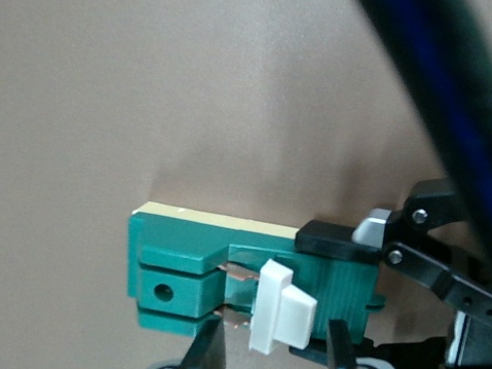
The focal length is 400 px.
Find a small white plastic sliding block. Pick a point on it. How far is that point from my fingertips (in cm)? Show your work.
Where the fingertips would meet: at (274, 345), depth ≈ 16.4 cm
Small white plastic sliding block: at (282, 318), depth ≈ 16.3 cm
Forward = object depth − fingertip depth = 16.3 − 16.4 = -0.1 cm
Right of the fingertips ≈ 0.4 cm
Down from the fingertips ≈ -1.2 cm
Straight-line distance = √(forward² + right² + down²) = √((-0.1)² + 0.4² + (-1.2)²) = 1.3 cm
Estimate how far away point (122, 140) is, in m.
0.20
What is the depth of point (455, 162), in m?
0.13
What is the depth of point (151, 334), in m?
0.23
